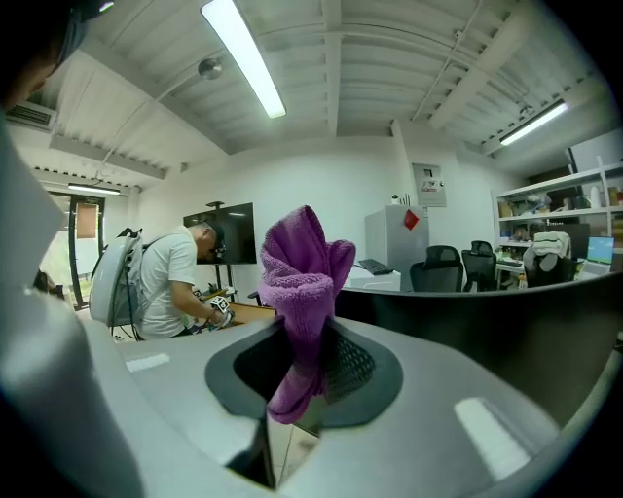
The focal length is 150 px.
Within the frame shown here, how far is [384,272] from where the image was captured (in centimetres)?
74.9

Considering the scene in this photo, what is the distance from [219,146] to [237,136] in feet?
0.963

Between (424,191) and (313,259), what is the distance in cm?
201.0

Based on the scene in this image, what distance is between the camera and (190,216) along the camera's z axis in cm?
173.7

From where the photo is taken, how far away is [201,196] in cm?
197.4

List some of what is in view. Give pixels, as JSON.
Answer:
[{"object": "cloth", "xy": [304, 283]}, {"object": "monitor", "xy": [572, 237]}]

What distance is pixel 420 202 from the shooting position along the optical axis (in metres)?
1.448

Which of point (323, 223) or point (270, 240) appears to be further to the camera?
point (323, 223)

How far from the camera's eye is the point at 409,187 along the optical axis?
1506 mm

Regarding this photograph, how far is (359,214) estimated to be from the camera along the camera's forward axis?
5.675 ft

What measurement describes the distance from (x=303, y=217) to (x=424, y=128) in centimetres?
254.5

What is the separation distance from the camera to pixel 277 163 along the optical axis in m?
1.814

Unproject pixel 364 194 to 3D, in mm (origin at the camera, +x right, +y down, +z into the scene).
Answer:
(661, -670, 1711)

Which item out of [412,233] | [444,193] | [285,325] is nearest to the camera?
[285,325]

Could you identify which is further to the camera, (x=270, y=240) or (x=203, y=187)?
(x=203, y=187)

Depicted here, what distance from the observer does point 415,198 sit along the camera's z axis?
145.2 cm

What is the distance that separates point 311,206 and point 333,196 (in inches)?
11.51

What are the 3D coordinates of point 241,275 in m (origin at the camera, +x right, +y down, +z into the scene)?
(-0.971, 0.392, 1.928)
